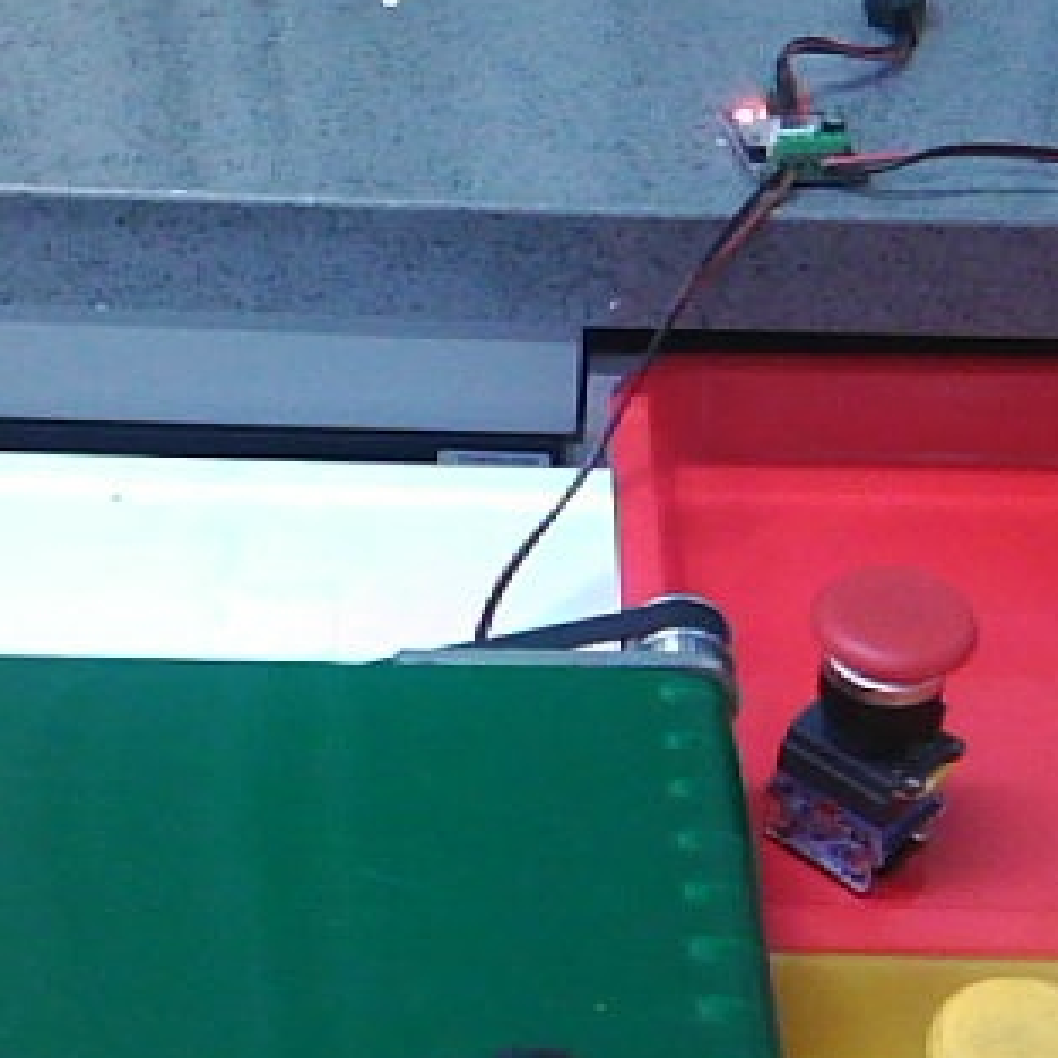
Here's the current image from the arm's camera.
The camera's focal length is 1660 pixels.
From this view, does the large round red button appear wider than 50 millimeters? no
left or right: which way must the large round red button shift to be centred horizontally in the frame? left
